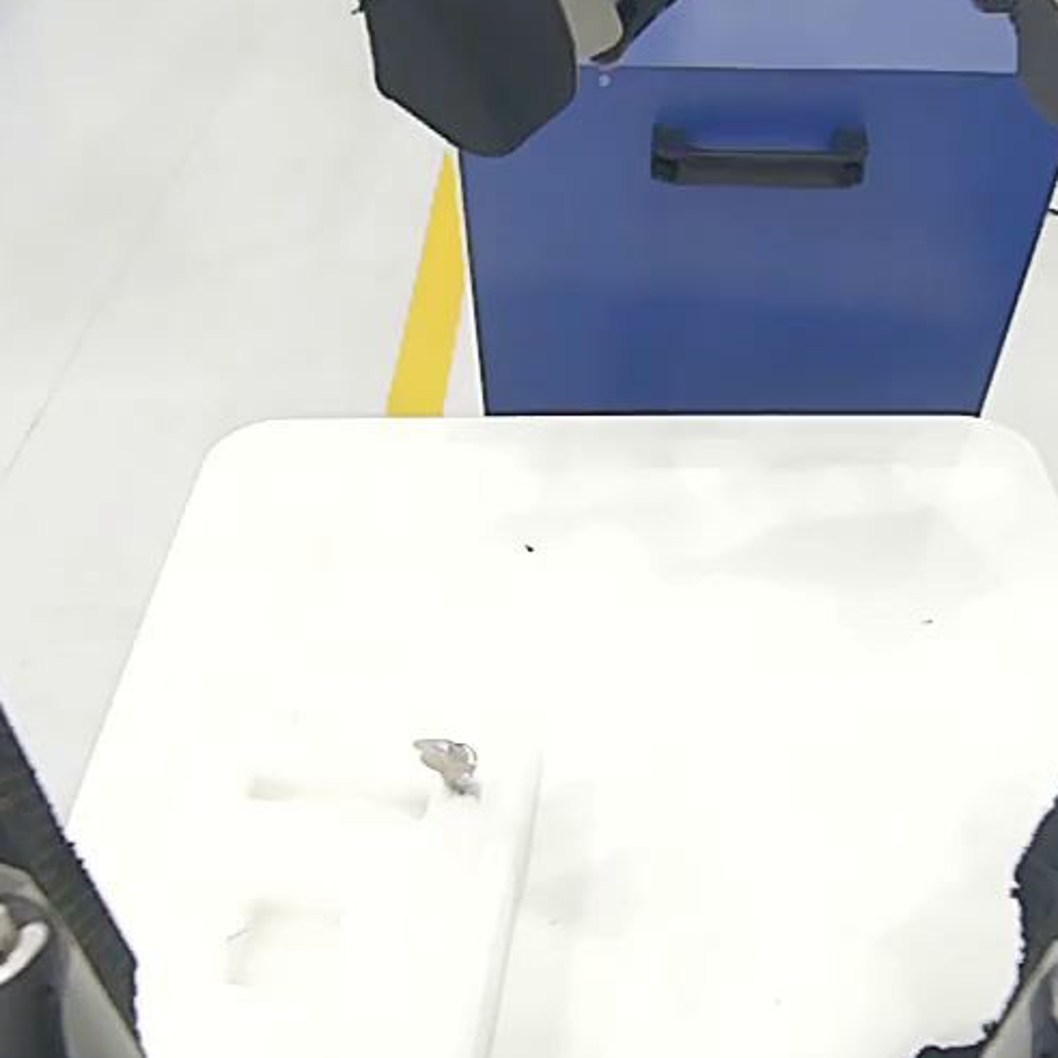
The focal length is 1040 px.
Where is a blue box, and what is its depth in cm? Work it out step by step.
Pixel: (802, 192)
Edges: (462, 177), (1056, 177)
Apparent size = 1056 - 462 = 594 px
True size ≈ 40.1 cm
Depth = focal length × true size / apparent size = 1040 × 40.1 / 594 = 70.2 cm
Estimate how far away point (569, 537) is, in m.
0.68
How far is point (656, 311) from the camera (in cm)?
76.6
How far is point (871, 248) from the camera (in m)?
0.72
